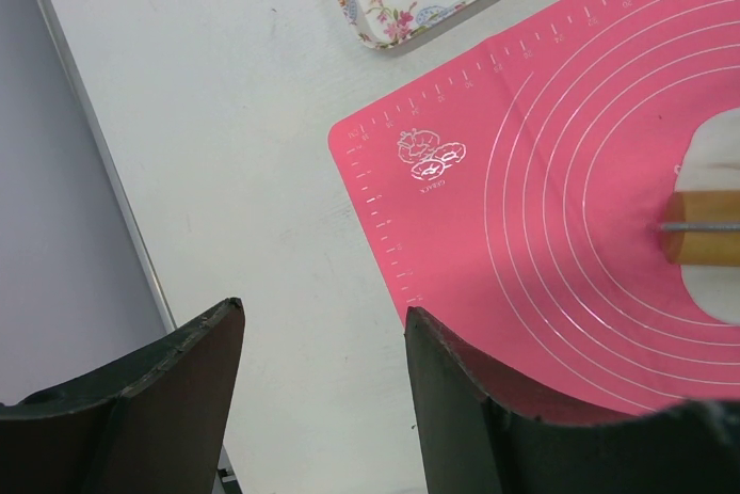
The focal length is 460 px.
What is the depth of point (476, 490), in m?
0.072
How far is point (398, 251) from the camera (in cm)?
33.4
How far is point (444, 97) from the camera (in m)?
0.310
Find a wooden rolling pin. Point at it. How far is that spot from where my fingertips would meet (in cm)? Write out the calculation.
Where the fingertips would meet: pixel (321, 314), depth ≈ 14.9 cm
Wooden rolling pin: pixel (730, 248), depth ≈ 23.7 cm
Forward = object depth - fingertip depth = 23.7 - 14.9 = 8.8 cm
Right of the fingertips ≈ 21.0 cm
Down from the fingertips ≈ -2.4 cm
Total distance = sqrt(forward^2 + right^2 + down^2) = sqrt(8.8^2 + 21.0^2 + (-2.4)^2) = 22.9 cm
